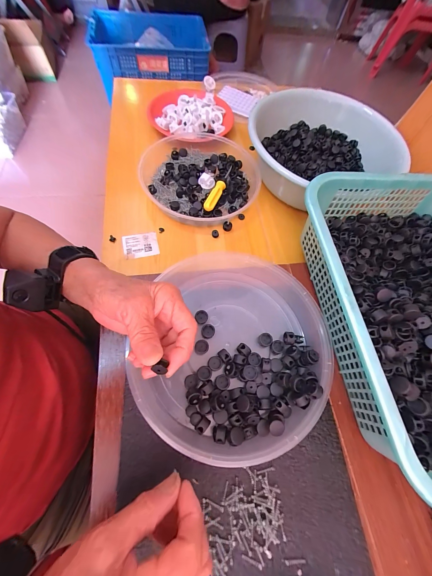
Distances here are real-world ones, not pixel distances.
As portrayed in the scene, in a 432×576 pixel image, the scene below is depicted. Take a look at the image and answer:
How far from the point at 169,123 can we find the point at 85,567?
66.1cm

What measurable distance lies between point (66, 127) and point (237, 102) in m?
1.267

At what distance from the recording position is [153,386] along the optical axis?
0.868 ft

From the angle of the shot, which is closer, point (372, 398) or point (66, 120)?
point (372, 398)

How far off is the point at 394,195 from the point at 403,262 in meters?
0.115

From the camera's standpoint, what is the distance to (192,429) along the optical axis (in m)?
0.255

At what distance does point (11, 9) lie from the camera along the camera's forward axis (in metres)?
1.210

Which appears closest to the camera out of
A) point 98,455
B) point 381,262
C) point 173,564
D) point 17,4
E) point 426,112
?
point 173,564

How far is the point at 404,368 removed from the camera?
0.234 meters

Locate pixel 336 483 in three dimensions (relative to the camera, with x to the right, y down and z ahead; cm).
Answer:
(13.4, 21.7, 25.3)

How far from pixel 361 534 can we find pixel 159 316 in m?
0.309

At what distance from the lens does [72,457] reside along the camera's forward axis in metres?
0.323

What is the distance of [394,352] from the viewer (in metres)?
0.238

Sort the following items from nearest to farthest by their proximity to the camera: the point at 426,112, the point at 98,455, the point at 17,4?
the point at 98,455, the point at 426,112, the point at 17,4

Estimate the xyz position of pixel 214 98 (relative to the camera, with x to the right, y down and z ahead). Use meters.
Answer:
(-0.004, -0.461, 0.556)

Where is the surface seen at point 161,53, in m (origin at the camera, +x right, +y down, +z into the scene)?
(-0.261, -1.119, 1.087)

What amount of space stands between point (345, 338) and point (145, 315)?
237 millimetres

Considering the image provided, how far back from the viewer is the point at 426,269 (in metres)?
0.332

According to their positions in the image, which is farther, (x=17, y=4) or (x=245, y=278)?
(x=17, y=4)

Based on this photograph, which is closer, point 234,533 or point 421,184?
point 234,533

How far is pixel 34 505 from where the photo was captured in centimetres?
26.4

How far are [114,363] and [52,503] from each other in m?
0.197

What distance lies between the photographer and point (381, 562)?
0.773ft
